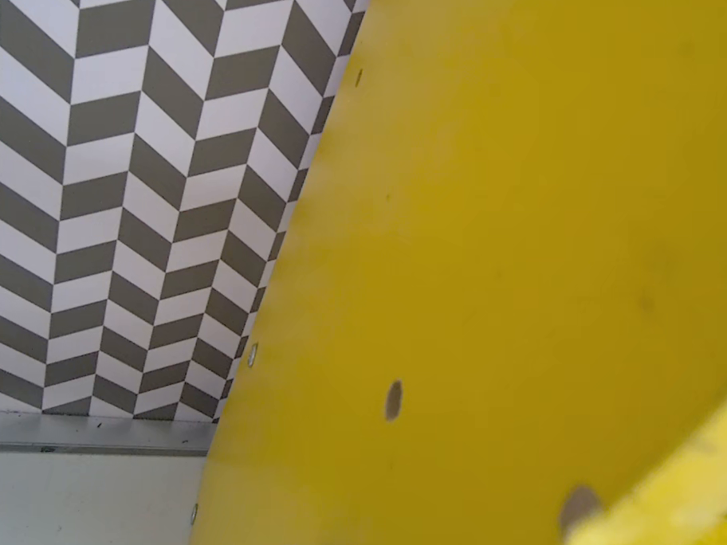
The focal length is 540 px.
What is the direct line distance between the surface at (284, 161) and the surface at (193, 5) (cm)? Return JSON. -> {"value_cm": 8.4}
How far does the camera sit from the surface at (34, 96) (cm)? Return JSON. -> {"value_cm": 26.0}
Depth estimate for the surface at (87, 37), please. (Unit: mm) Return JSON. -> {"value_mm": 247}
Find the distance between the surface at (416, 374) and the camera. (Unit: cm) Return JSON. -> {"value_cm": 8.2}
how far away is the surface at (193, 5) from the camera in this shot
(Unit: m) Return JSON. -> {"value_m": 0.246}
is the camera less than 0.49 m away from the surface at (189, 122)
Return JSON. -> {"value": true}
